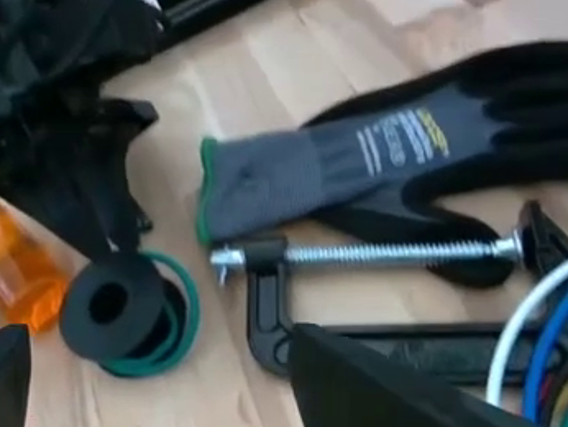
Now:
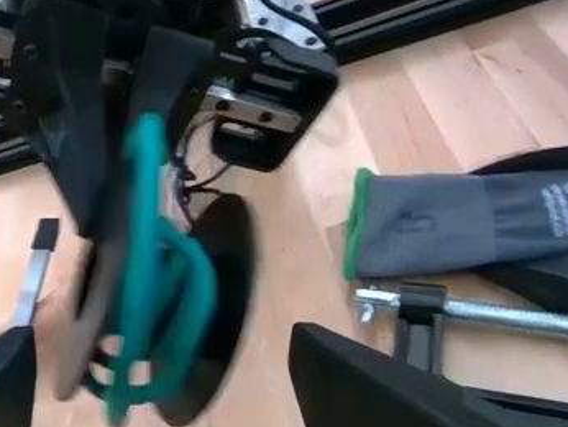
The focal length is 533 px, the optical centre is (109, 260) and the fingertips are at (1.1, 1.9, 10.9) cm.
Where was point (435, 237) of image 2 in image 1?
[272, 192]
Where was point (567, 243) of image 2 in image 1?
[379, 180]
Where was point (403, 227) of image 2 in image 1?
[244, 187]
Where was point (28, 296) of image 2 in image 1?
out of view
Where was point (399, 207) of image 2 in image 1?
[241, 169]
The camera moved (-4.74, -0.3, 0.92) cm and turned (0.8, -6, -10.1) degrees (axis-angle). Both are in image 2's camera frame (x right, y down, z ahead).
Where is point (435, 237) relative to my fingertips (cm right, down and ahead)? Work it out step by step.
In image 1: (272, 192)
Lens distortion: small
Without the rotation = (272, 192) rotated by (-0.8, 6, 10.1) degrees = (344, 233)
Parallax in x = 344 − 435 = -91 px
Pixels from centre = 344 − 109 = 235 px
Depth = (focal length × move right − pixels from centre × move ahead) / parallax = (533 × (-4.74) − 235 × 0.92) / (-91) = (-2526.42 − 216.2) / (-91) = -2742.62 / (-91) = 30.1 cm
Right of the camera ≈ 18.6 cm
Down from the camera ≈ -1.3 cm
Offset = (right, down, depth) − fingertips = (18.6, -1.3, 30.1) − (1.1, 1.9, 10.9) = (17.5, -3.2, 19.2) cm
Would closing now pinch that exact spot? no
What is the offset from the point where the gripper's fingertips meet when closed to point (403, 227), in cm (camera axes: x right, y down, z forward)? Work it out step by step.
In image 1: (244, 187)
Lens distortion: small
Without the rotation = (244, 187) rotated by (-0.8, 6, 10.1) degrees = (315, 223)
Parallax in x = 315 − 403 = -88 px
Pixels from centre = 315 − 109 = 206 px
Depth = (focal length × move right − pixels from centre × move ahead) / parallax = (533 × (-4.74) − 206 × 0.92) / (-88) = (-2526.42 − 189.52) / (-88) = -2715.94 / (-88) = 30.9 cm
Right of the camera ≈ 17.2 cm
Down from the camera ≈ -1.9 cm
Offset = (right, down, depth) − fingertips = (17.2, -1.9, 30.9) − (1.1, 1.9, 10.9) = (16.1, -3.8, 20.0) cm
Would closing now pinch that exact spot? no
